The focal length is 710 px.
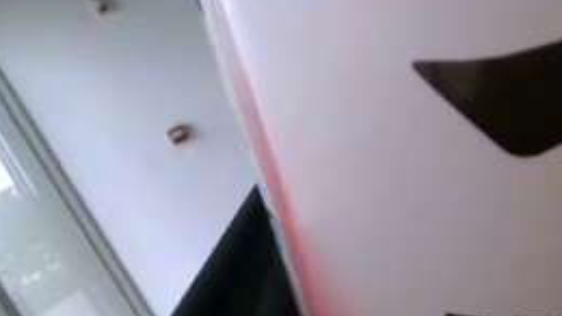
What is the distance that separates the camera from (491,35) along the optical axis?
5.0 cm

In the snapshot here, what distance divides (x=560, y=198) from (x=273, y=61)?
2.7cm

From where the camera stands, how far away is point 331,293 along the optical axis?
0.07 m

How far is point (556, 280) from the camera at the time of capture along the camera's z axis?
0.205 ft

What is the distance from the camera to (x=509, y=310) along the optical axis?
0.07m

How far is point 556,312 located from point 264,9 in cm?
3.9

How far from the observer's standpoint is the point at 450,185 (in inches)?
2.31

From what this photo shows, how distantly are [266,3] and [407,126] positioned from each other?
0.57 inches

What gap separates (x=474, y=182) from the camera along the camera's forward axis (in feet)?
0.19

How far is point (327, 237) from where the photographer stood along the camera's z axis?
0.228ft

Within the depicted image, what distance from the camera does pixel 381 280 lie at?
6.9 cm

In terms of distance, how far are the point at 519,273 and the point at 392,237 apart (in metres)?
0.01

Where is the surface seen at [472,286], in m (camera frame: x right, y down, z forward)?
(0.018, 0.012, 0.065)

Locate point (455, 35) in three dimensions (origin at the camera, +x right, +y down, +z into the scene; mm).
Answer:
(13, -9, 51)

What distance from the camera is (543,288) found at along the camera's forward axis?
0.06 metres

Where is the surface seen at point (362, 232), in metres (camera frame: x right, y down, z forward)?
(0.008, 0.007, 0.066)
